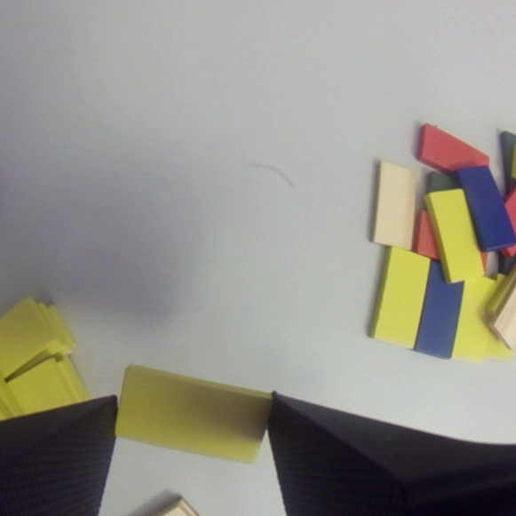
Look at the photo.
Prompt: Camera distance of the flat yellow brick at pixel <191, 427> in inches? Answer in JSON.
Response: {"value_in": 5.2}

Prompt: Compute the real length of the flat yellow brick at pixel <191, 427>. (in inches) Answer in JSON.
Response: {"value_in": 2.0}

